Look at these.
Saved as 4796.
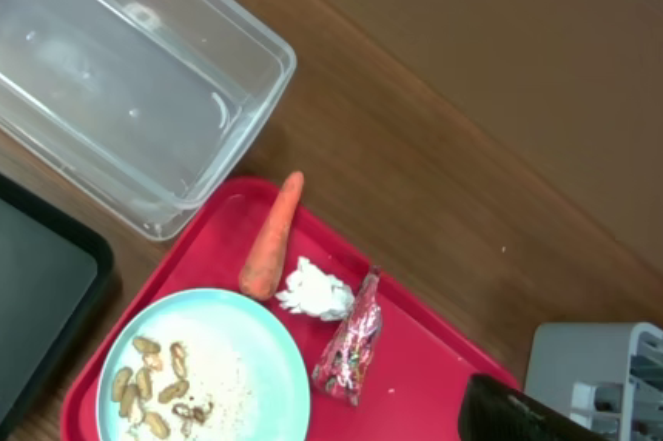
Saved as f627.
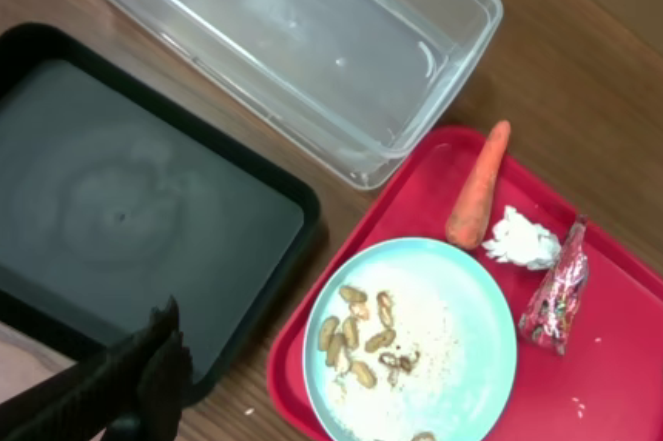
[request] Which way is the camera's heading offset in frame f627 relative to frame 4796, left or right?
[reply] Left.
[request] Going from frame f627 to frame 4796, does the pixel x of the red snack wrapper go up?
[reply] No.
